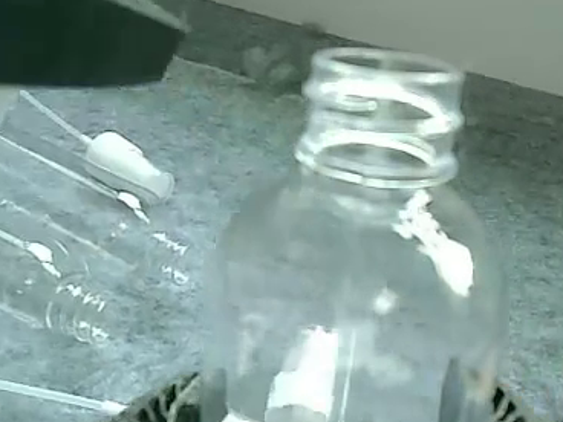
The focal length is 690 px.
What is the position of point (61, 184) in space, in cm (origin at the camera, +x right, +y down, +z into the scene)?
(-10.6, -1.3, 33.9)

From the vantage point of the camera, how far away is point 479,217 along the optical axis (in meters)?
0.332

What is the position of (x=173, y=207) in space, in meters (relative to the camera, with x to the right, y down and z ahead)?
(-0.051, -0.002, 0.329)

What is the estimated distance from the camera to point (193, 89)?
421 millimetres

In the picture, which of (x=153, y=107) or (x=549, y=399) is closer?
(x=549, y=399)

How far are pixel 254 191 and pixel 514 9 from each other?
0.682 ft

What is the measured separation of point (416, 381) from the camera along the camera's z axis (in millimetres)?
101

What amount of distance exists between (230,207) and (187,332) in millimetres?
82

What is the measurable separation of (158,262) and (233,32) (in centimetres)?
23.8

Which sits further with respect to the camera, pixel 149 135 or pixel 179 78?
pixel 179 78

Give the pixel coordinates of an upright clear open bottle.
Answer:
(349, 309)

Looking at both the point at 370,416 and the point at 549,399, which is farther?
the point at 549,399

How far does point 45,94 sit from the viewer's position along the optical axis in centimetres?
40.9

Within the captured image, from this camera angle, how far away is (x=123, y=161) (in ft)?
1.060

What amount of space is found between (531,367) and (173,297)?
0.144m

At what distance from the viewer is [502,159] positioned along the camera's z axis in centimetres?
37.3

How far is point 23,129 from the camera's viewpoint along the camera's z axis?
0.377m

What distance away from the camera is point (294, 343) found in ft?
0.330
